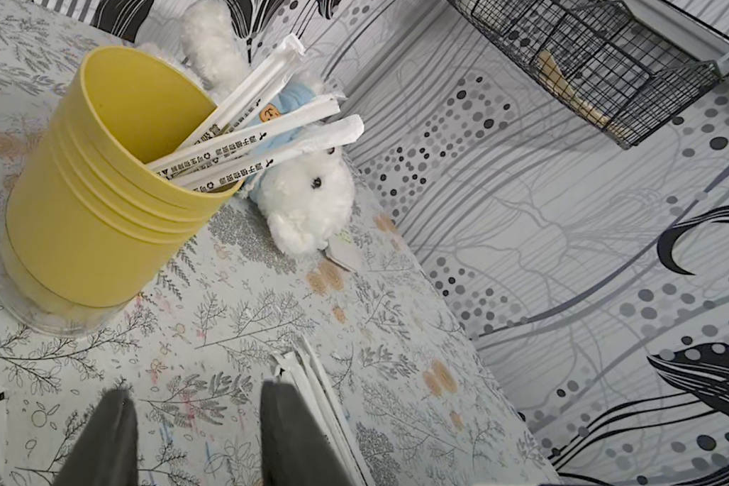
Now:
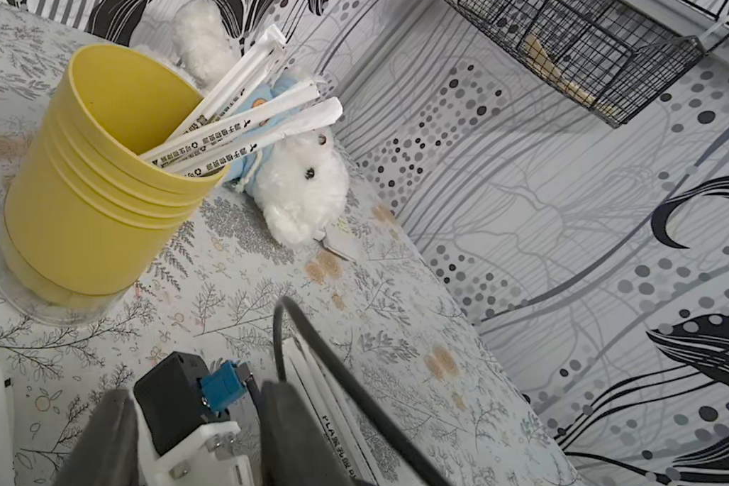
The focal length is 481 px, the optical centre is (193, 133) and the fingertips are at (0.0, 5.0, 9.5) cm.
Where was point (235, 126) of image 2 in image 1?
[250, 139]
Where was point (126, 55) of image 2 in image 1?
[139, 59]
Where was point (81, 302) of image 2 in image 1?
[82, 313]
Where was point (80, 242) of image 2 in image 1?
[85, 253]
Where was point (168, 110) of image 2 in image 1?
[178, 116]
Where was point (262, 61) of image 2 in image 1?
[279, 71]
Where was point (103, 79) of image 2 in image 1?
[114, 83]
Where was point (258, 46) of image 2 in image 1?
[274, 54]
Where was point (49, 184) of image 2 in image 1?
[56, 192]
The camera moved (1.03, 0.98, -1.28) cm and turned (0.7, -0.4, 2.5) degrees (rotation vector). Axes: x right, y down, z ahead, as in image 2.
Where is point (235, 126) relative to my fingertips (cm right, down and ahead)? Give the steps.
Same point in image 1: (250, 139)
Lens distortion: small
With the camera's turn undone = (250, 139) rotated by (-0.7, 0.4, -2.5) degrees = (254, 142)
Disparity in x = 254 - 235 = 19 px
Pixels from centre = 254 - 193 = 61 px
Depth = (focal length * move right - pixels from centre * move ahead) / disparity = (481 * 1.03 - 61 * (-1.28)) / 19 = (495.43 - (-78.08)) / 19 = 573.51 / 19 = 30.2 cm
Right of the camera = (x - centre x) * depth / focal length = (235 - 193) * 30.2 / 481 = 2.6 cm
Down from the camera = (y - centre y) * depth / focal length = (126 - 133) * 30.2 / 481 = -0.4 cm
Offset = (right, down, depth) - fingertips = (2.6, -0.4, 30.2) - (0.0, 5.0, 9.5) = (2.6, -5.4, 20.7) cm
Between the fingers? no
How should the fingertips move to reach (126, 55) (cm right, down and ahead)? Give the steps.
Same point in image 1: (139, 59)
Lens distortion: small
With the camera's turn undone = (139, 59) rotated by (-0.7, 0.4, -2.5) degrees = (139, 67)
Disparity in x = 139 - 126 = 13 px
Pixels from centre = 139 - 193 = -54 px
Depth = (focal length * move right - pixels from centre * move ahead) / disparity = (481 * 1.03 - (-54) * (-1.28)) / 13 = (495.43 - 69.12) / 13 = 426.31 / 13 = 32.8 cm
Right of the camera: about -4.6 cm
Down from the camera: about -5.0 cm
Offset = (right, down, depth) - fingertips = (-4.6, -5.0, 32.8) - (0.0, 5.0, 9.5) = (-4.6, -10.0, 23.3) cm
Between the fingers? no
